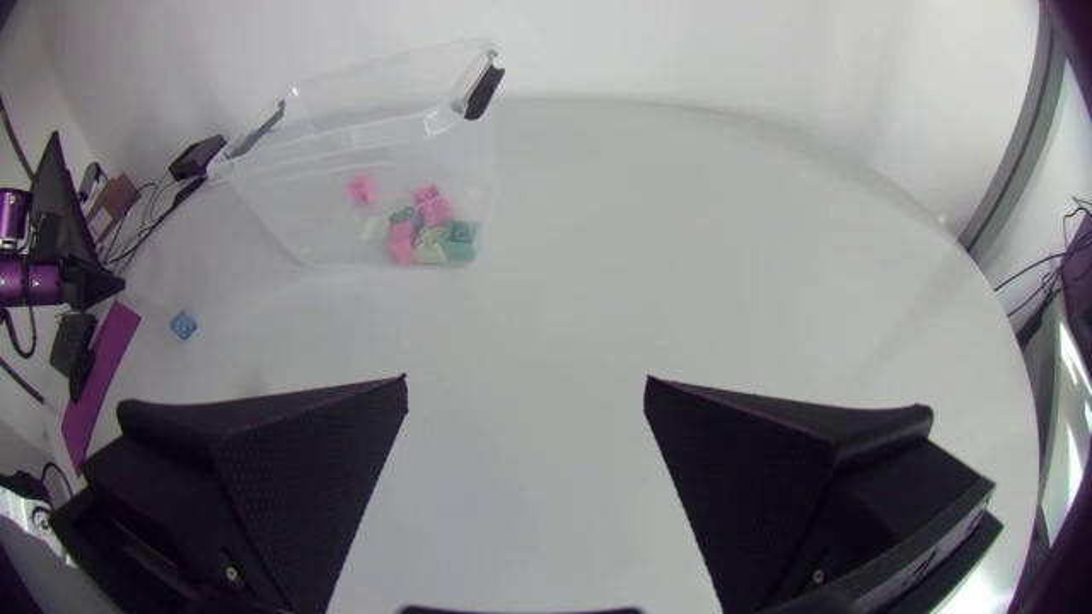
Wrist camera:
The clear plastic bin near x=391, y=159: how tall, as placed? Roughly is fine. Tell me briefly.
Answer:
It stands 18 centimetres high.
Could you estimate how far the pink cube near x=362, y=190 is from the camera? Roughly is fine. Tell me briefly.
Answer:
I'd say 29 centimetres.
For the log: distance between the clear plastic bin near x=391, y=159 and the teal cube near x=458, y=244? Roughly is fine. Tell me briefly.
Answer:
Roughly 12 centimetres.
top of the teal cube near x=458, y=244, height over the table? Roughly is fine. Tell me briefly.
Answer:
Its top is 6 centimetres up.
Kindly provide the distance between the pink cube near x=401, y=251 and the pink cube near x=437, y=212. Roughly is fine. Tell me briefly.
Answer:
They're about 8 centimetres apart.
